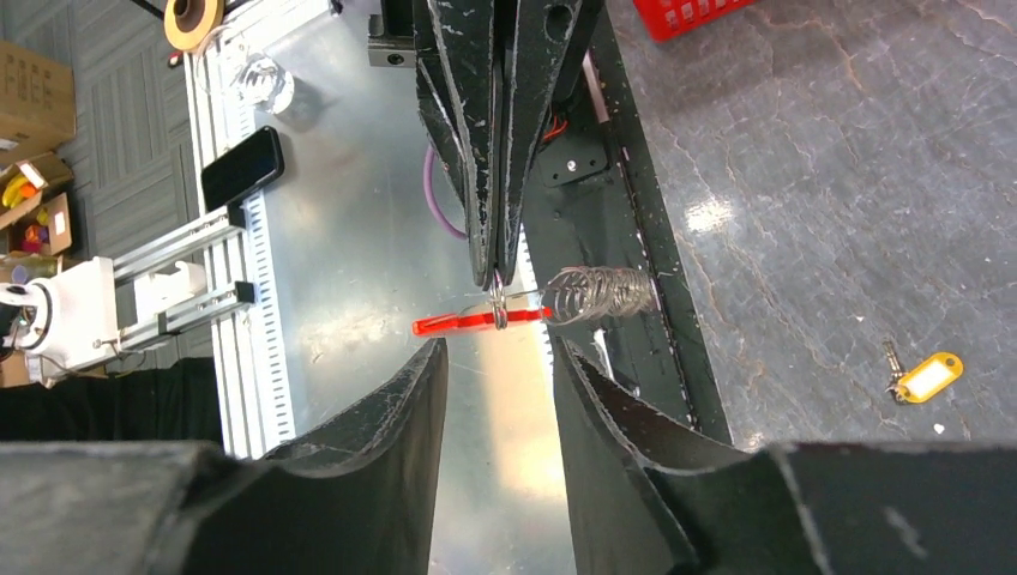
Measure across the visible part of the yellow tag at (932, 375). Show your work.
Actual span: about 5.2 cm
Endpoints: (901, 398), (958, 357)
Span in pixels = sqrt((958 - 901)^2 + (398 - 357)^2) = 70 px
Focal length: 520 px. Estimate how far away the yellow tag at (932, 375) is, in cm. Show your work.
Depth = focal length * actual span / span in pixels = 520 * 5.2 / 70 = 38.6 cm
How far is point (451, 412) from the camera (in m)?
0.562
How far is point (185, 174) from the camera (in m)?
2.033
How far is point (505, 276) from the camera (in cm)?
16.9
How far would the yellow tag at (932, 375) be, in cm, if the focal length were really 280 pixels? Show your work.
Depth = focal length * actual span / span in pixels = 280 * 5.2 / 70 = 20.8 cm
